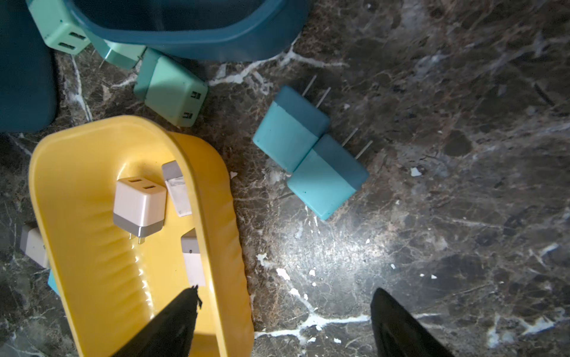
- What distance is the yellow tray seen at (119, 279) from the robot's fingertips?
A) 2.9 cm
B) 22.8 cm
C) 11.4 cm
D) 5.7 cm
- B
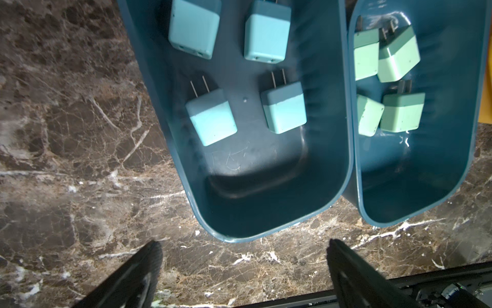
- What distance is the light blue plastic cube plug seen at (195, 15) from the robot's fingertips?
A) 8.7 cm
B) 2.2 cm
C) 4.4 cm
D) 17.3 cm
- D
